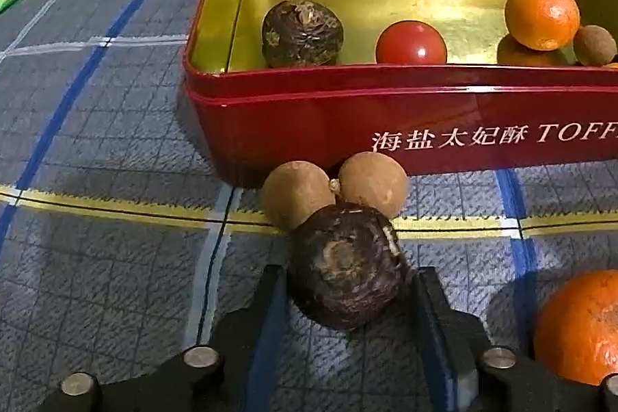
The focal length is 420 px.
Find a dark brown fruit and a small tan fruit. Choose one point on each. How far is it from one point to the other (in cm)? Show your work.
Dark brown fruit: pixel (303, 33), depth: about 17.5 cm
Small tan fruit: pixel (595, 45), depth: about 18.4 cm
Offset in the image plane: about 14.7 cm
Depth offset = 18.4 - 17.5 = 0.9 cm
Straight-line distance = sqrt(offset in the image plane^2 + depth offset^2) = sqrt(14.7^2 + 0.9^2) = 14.7 cm
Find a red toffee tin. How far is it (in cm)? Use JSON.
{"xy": [455, 122], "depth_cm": 13.4}
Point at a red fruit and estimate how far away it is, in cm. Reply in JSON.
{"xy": [411, 44], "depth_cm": 16.5}
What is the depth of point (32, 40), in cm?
22.5
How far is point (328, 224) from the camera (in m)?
0.117
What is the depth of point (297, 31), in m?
0.175
